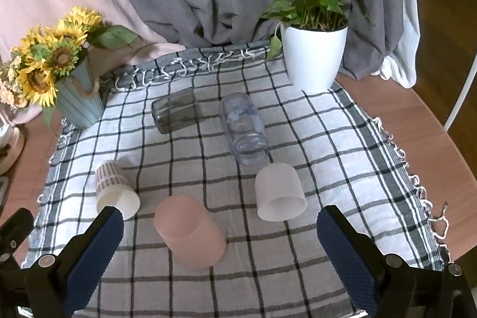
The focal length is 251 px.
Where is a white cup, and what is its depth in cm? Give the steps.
Pixel: (278, 191)
Edge pixels: (255, 194), (303, 189)
Size in the image = sqrt((303 - 255)^2 + (194 - 189)^2) = 48 px
Physical size: about 6.3 cm
Depth = focal length * physical size / size in the image = 251 * 6.3 / 48 = 32.9 cm
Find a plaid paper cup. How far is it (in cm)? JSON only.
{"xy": [116, 190], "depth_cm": 34.1}
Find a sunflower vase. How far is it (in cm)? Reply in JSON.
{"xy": [80, 98], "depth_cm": 49.0}
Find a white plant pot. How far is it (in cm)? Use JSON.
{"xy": [313, 58], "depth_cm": 43.7}
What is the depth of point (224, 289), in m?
0.282
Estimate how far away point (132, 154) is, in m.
0.470
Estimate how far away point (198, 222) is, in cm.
24.6
